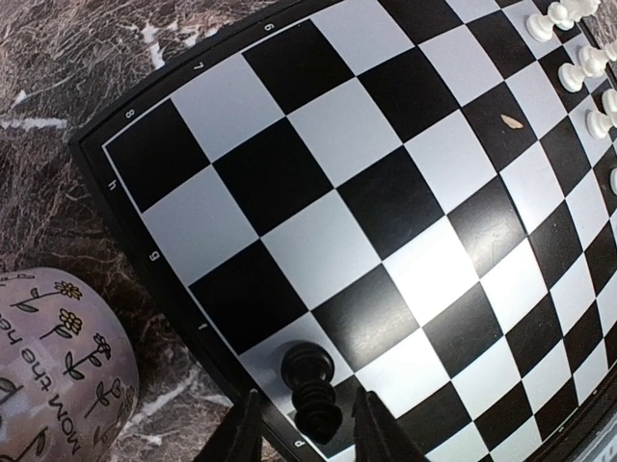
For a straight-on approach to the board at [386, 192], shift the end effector 0.028 m right and 0.053 m up.
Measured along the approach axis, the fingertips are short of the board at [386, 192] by 0.050 m.
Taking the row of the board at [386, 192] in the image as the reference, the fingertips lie below it.
